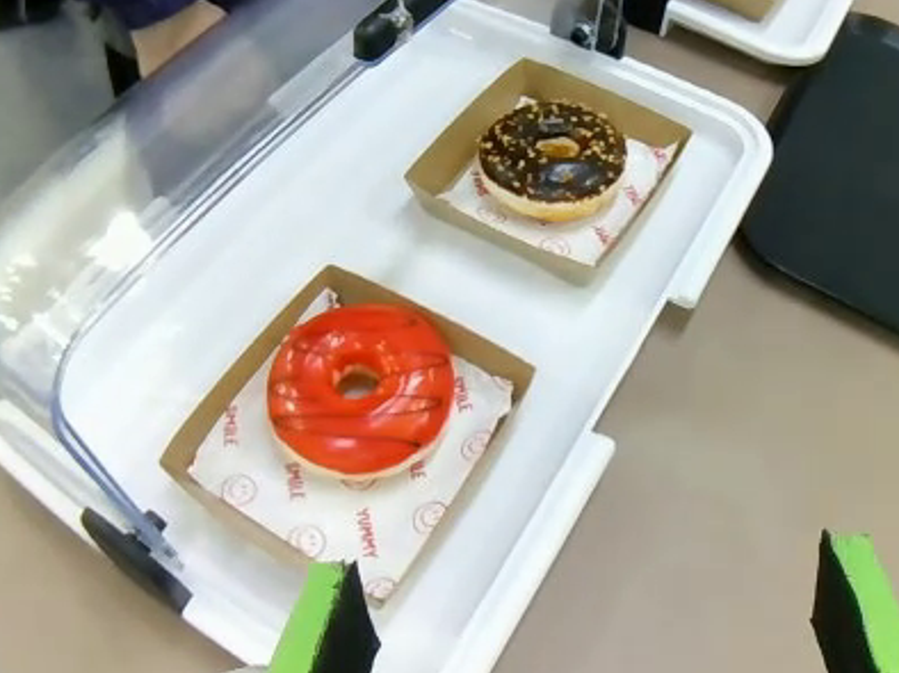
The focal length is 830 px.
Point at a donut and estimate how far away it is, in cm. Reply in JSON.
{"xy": [359, 382], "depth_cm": 41.2}
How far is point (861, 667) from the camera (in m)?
0.11
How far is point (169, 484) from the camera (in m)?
0.38
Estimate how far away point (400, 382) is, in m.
0.39
